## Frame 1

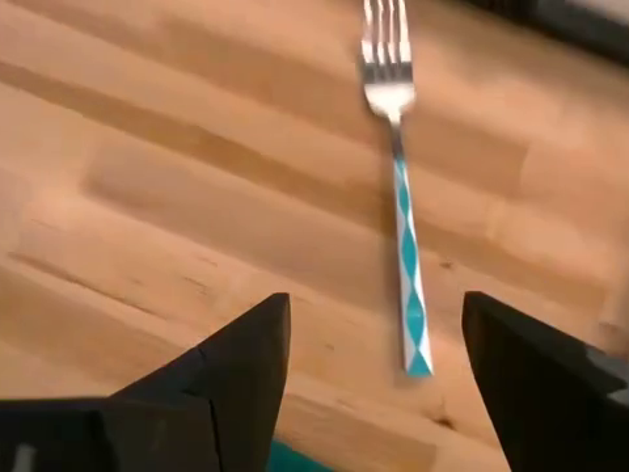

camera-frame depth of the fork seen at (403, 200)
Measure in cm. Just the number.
23.9

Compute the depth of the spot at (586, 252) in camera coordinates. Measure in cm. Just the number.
23.5

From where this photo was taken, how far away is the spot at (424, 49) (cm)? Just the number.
24.3

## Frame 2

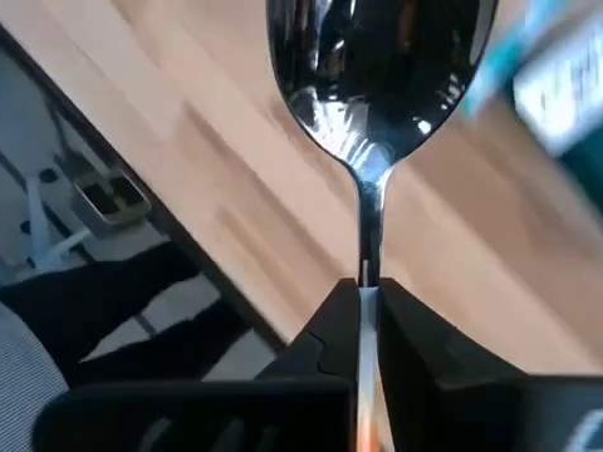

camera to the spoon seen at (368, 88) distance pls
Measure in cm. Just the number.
8.8

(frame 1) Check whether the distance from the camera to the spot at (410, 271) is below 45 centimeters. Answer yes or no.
yes

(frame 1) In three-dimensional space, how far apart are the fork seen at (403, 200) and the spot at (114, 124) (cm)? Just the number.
17.0

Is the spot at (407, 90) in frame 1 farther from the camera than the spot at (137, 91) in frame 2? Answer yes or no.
no

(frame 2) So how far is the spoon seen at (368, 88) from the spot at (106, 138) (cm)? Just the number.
34.6

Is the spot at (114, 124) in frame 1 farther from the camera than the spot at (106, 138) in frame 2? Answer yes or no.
no

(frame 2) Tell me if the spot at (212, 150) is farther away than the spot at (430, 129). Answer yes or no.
yes

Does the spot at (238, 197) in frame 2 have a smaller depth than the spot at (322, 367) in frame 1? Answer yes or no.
no

